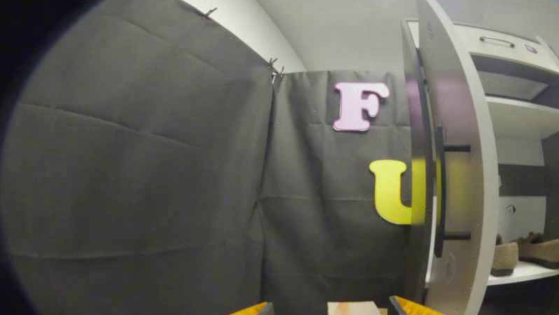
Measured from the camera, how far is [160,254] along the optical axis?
2.121 feet

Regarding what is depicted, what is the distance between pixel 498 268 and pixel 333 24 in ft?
8.313

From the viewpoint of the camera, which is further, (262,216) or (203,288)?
(262,216)

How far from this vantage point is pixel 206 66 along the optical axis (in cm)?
89.6

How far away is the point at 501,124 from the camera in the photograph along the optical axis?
0.416m

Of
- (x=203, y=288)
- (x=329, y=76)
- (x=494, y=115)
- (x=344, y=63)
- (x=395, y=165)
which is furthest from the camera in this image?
(x=344, y=63)

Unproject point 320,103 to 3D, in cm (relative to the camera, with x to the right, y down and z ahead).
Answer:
(20.3, -33.1, 114.2)

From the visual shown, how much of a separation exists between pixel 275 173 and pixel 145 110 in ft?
2.256

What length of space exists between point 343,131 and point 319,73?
45.3 centimetres

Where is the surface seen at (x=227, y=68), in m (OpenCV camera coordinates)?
(-0.272, -0.495, 1.005)

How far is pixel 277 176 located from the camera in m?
1.090

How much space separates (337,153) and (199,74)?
754 millimetres

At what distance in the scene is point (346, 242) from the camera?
90.2 cm

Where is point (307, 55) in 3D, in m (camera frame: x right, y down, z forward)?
(0.280, -1.467, 2.563)

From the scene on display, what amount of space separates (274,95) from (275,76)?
15.9 centimetres

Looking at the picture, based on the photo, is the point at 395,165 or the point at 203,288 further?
the point at 395,165

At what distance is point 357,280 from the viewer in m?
0.834

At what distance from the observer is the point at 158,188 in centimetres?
69.6

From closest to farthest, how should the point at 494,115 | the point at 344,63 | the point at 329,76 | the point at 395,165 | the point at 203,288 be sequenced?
the point at 494,115
the point at 203,288
the point at 395,165
the point at 329,76
the point at 344,63

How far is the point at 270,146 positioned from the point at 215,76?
48.8 centimetres

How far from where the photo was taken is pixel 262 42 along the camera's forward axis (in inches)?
72.41

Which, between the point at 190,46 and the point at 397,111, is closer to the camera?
the point at 190,46

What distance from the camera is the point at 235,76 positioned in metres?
1.056
